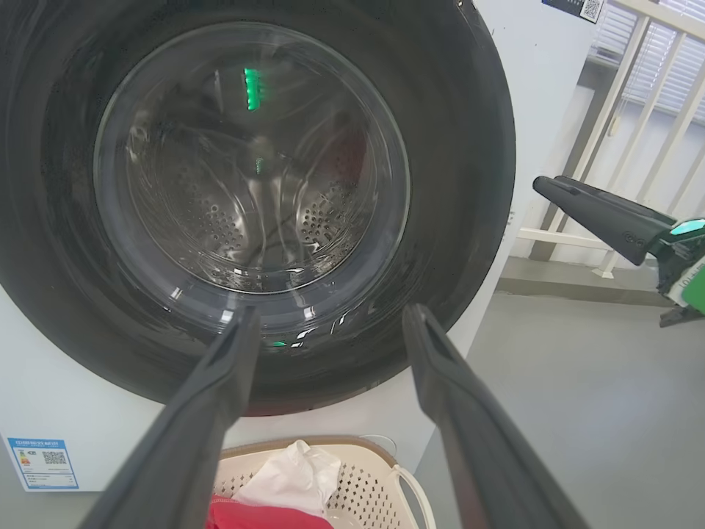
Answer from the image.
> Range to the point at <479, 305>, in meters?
It's about 0.458 meters away.
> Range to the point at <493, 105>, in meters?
It's about 0.330 meters away.
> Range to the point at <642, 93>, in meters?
It's about 1.351 meters away.
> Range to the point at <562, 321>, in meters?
It's about 1.434 meters away.
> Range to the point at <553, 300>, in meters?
It's about 1.585 meters away.
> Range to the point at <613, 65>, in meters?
It's about 1.291 meters away.
